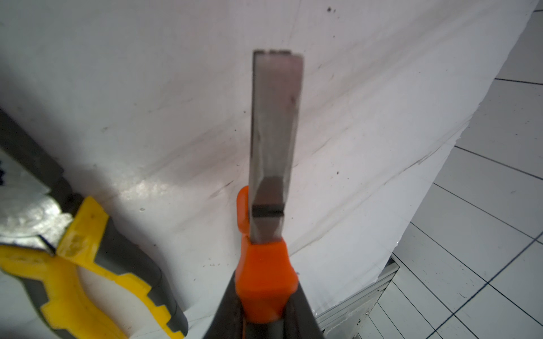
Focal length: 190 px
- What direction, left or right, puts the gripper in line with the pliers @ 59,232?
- Left.
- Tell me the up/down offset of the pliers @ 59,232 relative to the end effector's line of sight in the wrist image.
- 3.6 cm up.
